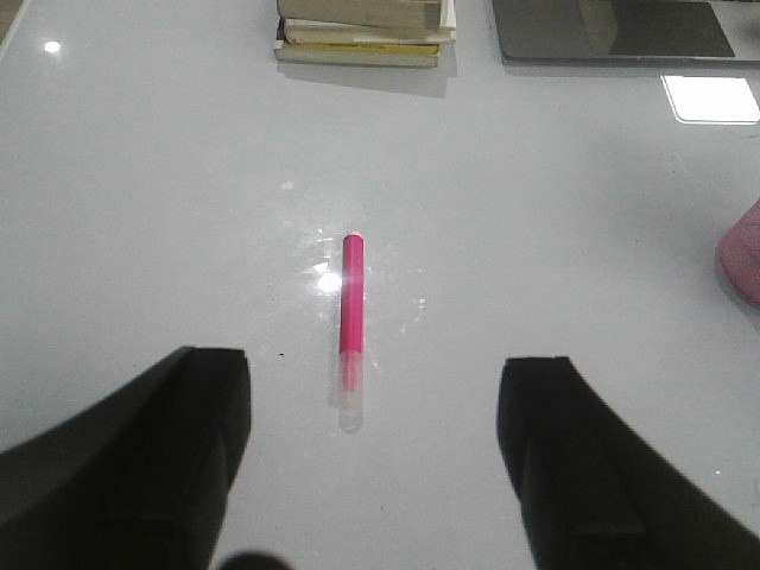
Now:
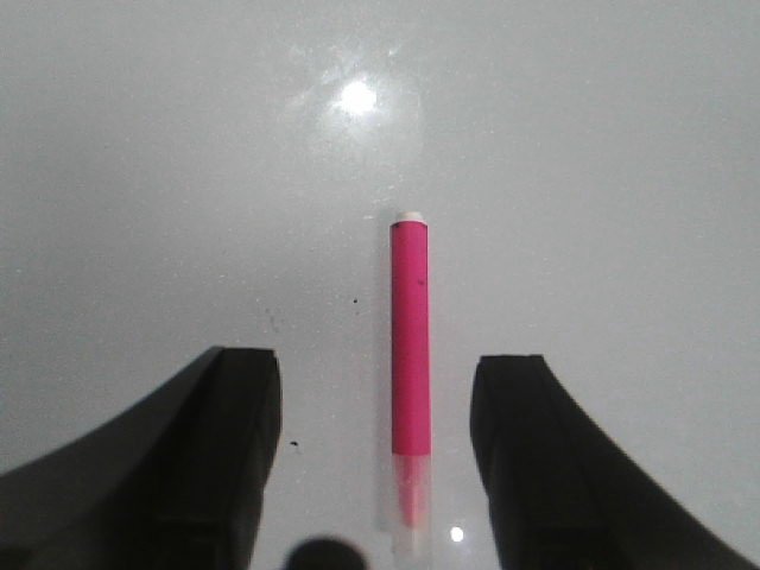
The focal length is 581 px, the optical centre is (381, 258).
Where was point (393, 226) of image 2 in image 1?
[344, 239]
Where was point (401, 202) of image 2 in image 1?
[350, 230]
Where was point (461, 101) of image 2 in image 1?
[385, 182]
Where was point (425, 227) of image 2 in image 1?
[362, 239]
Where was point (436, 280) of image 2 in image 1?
[368, 269]
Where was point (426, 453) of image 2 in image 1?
[359, 349]
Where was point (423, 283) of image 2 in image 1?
[360, 266]
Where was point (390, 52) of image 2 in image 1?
[345, 159]
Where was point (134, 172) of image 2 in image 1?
[196, 214]
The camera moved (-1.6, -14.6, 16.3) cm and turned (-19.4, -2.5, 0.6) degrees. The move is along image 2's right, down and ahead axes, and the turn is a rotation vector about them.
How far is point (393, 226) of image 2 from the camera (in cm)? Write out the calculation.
In image 1: (344, 239)
Lens distortion: small
With the camera's turn undone = (344, 239) rotated by (19.4, 2.5, -0.6) degrees = (367, 32)
Shift in y = 32 - 226 = -194 px
Pixels from centre = 32 - 258 = -226 px
Depth = (focal length * move down - pixels from centre * move ahead) / shift = (581 * (-14.6) - (-226) * 16.3) / (-194) = (-8482.6 - (-3683.8)) / (-194) = -4798.8 / (-194) = 24.7 cm
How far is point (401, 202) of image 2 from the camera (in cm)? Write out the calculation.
In image 1: (350, 230)
Lens distortion: small
With the camera's turn undone = (350, 230) rotated by (19.4, 2.5, -0.6) degrees = (373, 22)
Shift in y = 22 - 202 = -180 px
Pixels from centre = 22 - 258 = -236 px
Depth = (focal length * move down - pixels from centre * move ahead) / shift = (581 * (-14.6) - (-236) * 16.3) / (-180) = (-8482.6 - (-3846.8)) / (-180) = -4635.8 / (-180) = 25.8 cm
